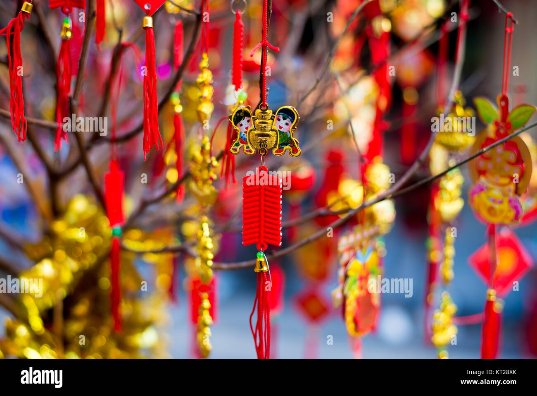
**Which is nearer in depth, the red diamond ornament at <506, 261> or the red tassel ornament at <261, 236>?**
The red tassel ornament

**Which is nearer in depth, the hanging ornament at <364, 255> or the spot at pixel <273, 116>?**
The spot at pixel <273, 116>

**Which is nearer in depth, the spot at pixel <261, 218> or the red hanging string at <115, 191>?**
The spot at pixel <261, 218>

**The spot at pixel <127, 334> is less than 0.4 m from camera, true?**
No

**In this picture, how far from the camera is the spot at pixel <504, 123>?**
50.8 cm

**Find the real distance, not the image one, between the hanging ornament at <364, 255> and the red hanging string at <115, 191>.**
21.1 cm

